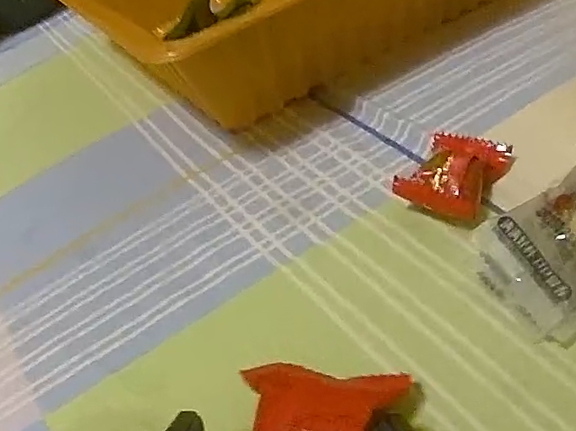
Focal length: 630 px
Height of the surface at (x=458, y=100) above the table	0 centimetres
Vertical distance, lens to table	16 centimetres
